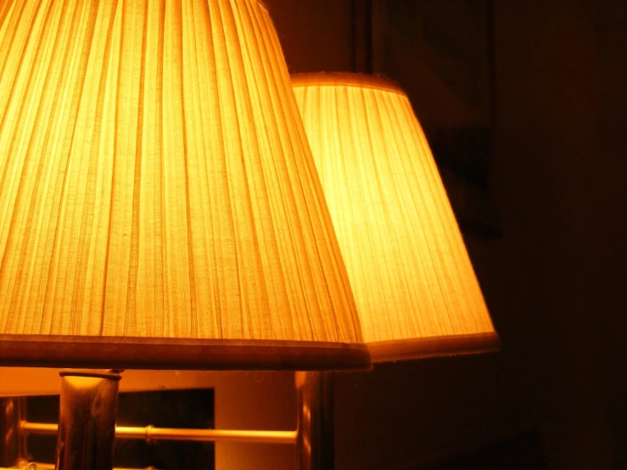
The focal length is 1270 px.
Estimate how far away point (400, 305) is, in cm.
80.5
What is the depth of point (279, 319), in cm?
57.3
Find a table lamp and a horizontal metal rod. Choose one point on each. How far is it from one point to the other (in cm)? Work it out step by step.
Table lamp: at (390, 222), depth: about 82.8 cm
Horizontal metal rod: at (177, 433), depth: about 87.9 cm
Difference across the image: about 20.6 cm
Depth difference = 87.9 - 82.8 = 5.1 cm
Straight-line distance = sqrt(difference across the image^2 + depth difference^2) = sqrt(20.6^2 + 5.1^2) = 21.2 cm
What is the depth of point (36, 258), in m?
0.554
